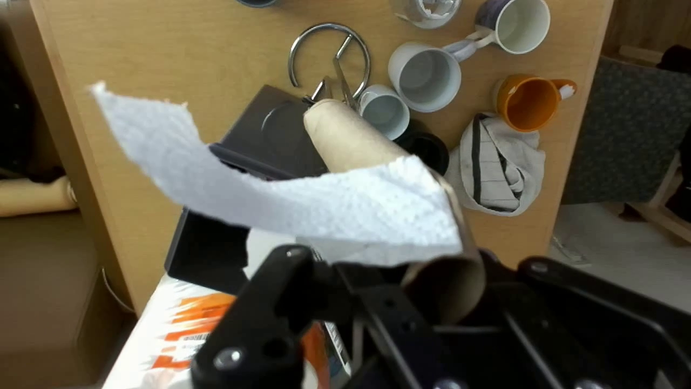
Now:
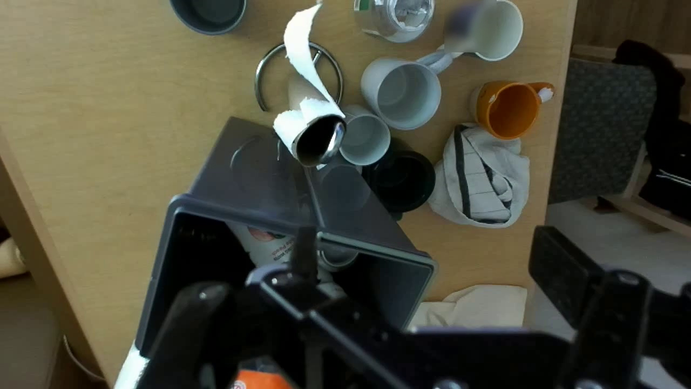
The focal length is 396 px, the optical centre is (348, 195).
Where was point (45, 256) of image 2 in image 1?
[92, 194]
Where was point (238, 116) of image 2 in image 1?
[271, 85]
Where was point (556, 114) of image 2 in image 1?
[579, 112]
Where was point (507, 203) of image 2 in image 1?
[518, 193]
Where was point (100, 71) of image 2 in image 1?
[154, 32]
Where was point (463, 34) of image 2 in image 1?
[488, 26]
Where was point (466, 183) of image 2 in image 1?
[479, 170]
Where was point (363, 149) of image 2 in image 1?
[383, 127]
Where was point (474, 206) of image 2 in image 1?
[485, 192]
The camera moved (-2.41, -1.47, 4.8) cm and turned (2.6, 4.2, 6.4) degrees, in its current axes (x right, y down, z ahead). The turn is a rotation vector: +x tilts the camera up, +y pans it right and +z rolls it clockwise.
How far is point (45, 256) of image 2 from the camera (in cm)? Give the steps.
Same point in image 1: (92, 194)
Lens distortion: small
Without the rotation = (92, 194) rotated by (-2.6, -4.2, -6.4) degrees = (51, 244)
Disparity in y = 244 − 256 = -12 px
Pixels from centre = 244 − 195 = 49 px
Depth = (focal length × move down − pixels from centre × move ahead) ÷ disparity = (396 × (-1.47) − 49 × 4.8) ÷ (-12) = (-582.12 − 235.2) ÷ (-12) = -817.32 ÷ (-12) = 68.1 cm
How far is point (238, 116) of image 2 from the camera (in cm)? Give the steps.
Same point in image 1: (271, 85)
Lens distortion: small
Without the rotation = (271, 85) rotated by (-2.6, -4.2, -6.4) degrees = (231, 113)
Disparity in x = 231 − 238 = -7 px, too small to triangulate
Depth ≈ 61.2 cm
